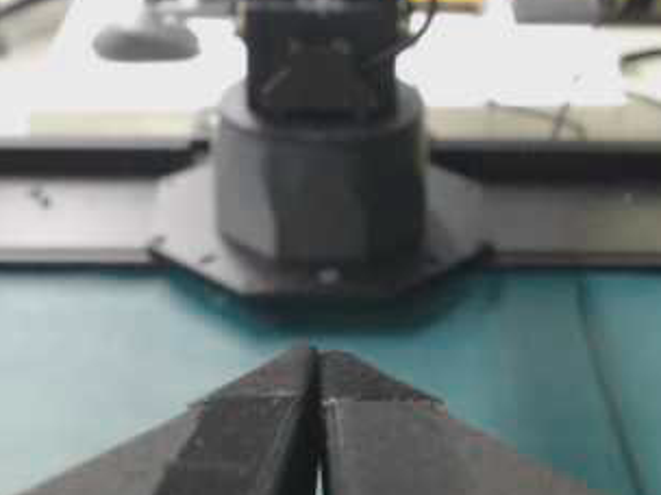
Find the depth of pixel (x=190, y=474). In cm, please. The range from the camera to pixel (x=190, y=474) is 10.9 centimetres.
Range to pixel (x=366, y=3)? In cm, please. Measured from the camera, pixel (x=366, y=3) is 71.8 centimetres away.
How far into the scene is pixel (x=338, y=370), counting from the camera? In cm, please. The distance from the camera to pixel (x=338, y=370) is 14.1 centimetres.
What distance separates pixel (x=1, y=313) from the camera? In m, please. Pixel (x=1, y=313) has a depth from the camera of 0.786 metres.
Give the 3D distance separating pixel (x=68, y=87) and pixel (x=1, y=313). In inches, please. The vector from pixel (x=68, y=87) to pixel (x=1, y=313) has a length of 17.1 inches.
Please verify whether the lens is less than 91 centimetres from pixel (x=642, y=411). Yep.
